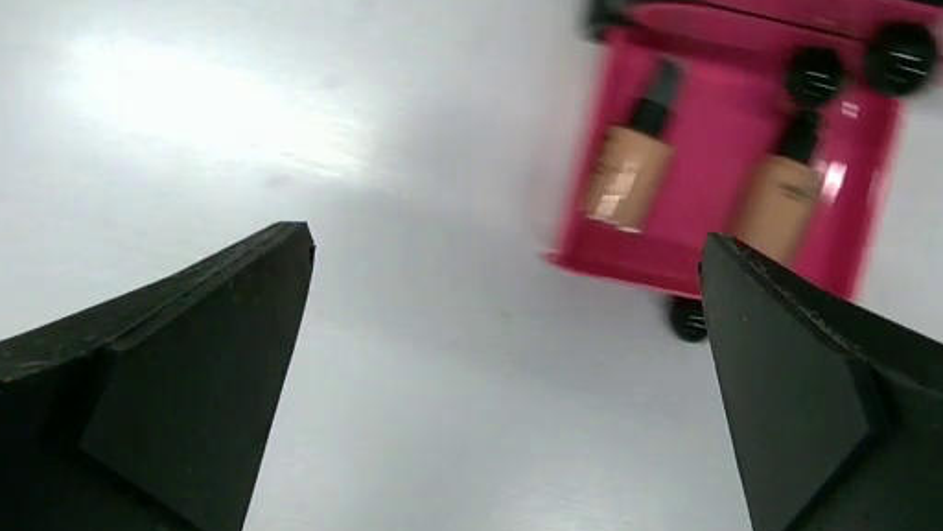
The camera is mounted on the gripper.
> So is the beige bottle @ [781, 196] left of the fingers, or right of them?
right
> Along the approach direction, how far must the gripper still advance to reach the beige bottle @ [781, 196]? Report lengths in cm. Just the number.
15.2
